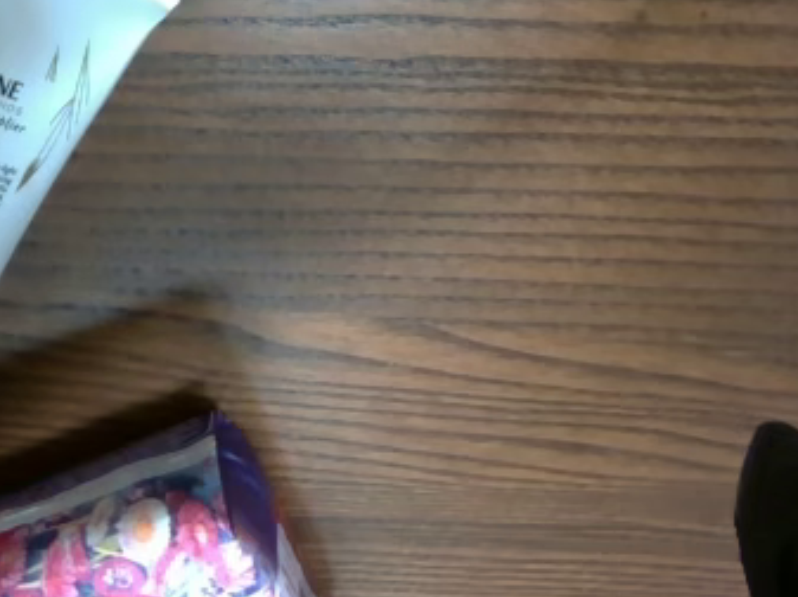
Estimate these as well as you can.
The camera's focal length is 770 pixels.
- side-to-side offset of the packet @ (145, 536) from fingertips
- left: 41 millimetres
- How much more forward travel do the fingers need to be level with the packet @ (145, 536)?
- ~56 millimetres
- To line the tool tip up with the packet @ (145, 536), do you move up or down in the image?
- down
